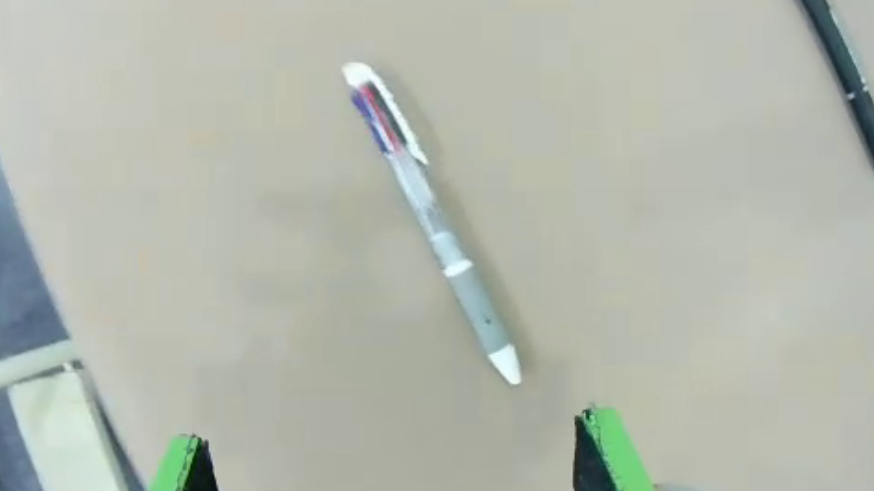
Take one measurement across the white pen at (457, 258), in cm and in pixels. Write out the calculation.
Physical size ≈ 14.2 cm
Edge pixels: (354, 63), (522, 379)
Size in the image = √((522 - 354)² + (379 - 63)²) = 358 px
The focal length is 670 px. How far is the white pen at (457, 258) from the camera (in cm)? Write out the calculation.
Depth = focal length × physical size / size in the image = 670 × 14.2 / 358 = 26.6 cm
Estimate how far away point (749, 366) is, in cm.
23.9
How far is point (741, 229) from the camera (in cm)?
23.5
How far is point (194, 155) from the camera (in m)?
0.29
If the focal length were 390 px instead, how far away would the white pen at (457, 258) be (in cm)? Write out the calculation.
Depth = focal length × physical size / size in the image = 390 × 14.2 / 358 = 15.5 cm
